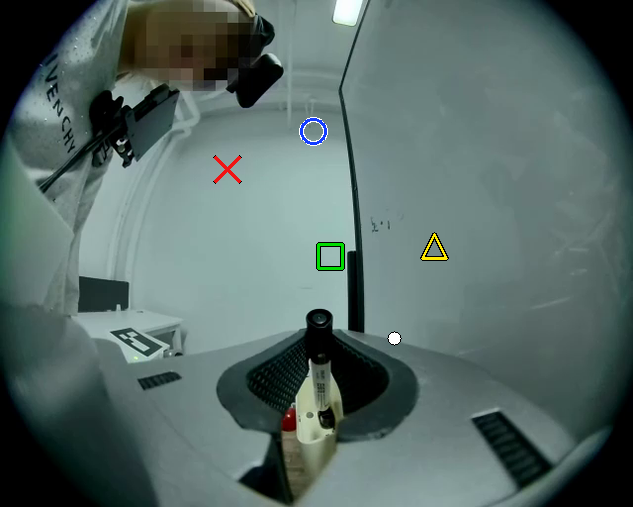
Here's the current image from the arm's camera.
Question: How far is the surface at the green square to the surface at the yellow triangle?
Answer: ~1.26 m

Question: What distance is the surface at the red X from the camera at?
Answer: ~1.43 m

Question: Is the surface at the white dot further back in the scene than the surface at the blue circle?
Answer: No

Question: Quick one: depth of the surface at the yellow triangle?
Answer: ~0.10 m

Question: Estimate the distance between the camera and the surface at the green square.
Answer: ~1.36 m

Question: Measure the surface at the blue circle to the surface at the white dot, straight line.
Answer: ~2.33 m

